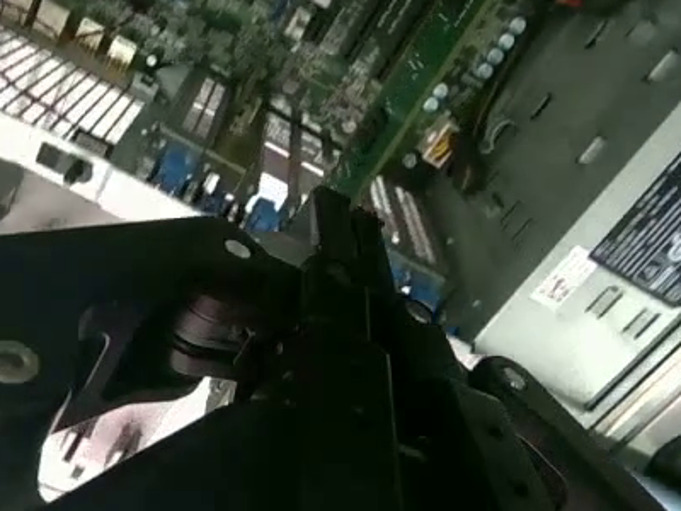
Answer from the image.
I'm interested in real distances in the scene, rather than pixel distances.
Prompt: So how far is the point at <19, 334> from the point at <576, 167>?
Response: 24.5 centimeters.

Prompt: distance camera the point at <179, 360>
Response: 11.0 centimeters.

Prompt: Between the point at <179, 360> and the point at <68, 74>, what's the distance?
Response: 25.2 centimeters.

